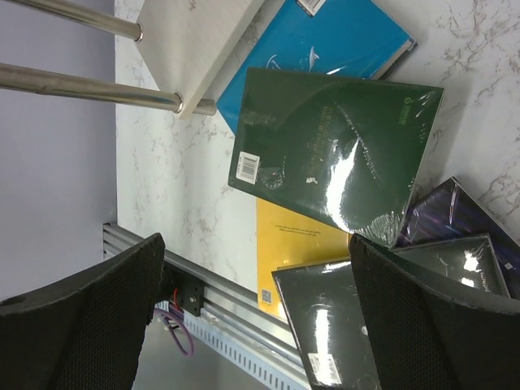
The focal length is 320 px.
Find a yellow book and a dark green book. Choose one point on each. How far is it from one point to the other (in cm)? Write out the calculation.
Yellow book: at (291, 239), depth ≈ 41.2 cm
Dark green book: at (329, 146), depth ≈ 32.6 cm
Gap across the image ≈ 11.1 cm
Depth gap = 41.2 − 32.6 = 8.6 cm
Straight-line distance = √(gap across the image² + depth gap²) = √(11.1² + 8.6²) = 14.0 cm
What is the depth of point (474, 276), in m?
0.25
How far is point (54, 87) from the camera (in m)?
0.33
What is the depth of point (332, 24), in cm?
33.1
